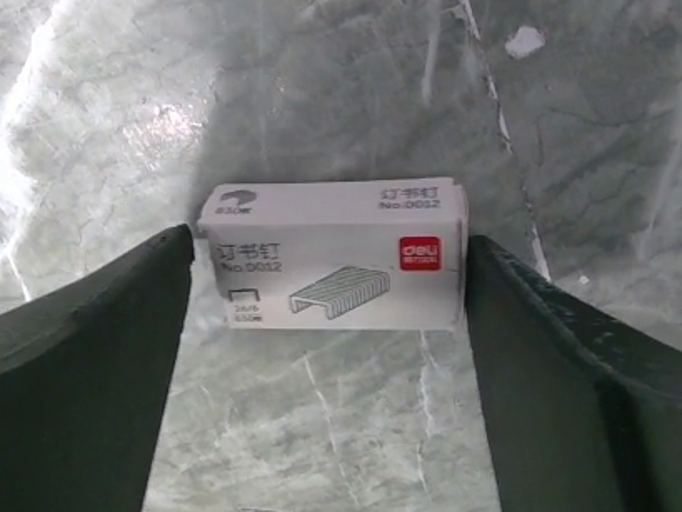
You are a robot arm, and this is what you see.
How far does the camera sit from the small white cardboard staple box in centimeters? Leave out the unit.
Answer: 13.5
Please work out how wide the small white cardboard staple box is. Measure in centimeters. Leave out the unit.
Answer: 3.2
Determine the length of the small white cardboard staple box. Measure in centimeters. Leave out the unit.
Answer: 5.3
